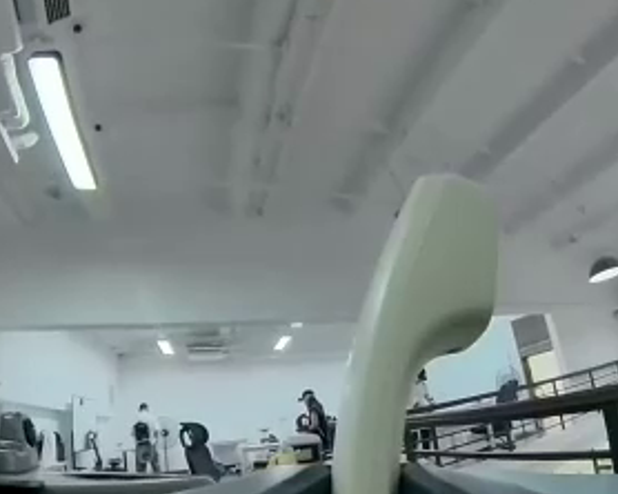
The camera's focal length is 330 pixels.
From the camera's viewpoint, the closer of pixel [170, 65] and pixel [176, 125] is pixel [170, 65].
Comparing how far pixel [581, 479] and pixel [527, 159] are from the camera, the farther is pixel [527, 159].
The image puts pixel [161, 283] at a depth of 3.74 meters.
Pixel [496, 72] appears at a camera distance of 2.85 meters.
The z-distance from the camera to pixel [612, 52] is 2.30 meters.
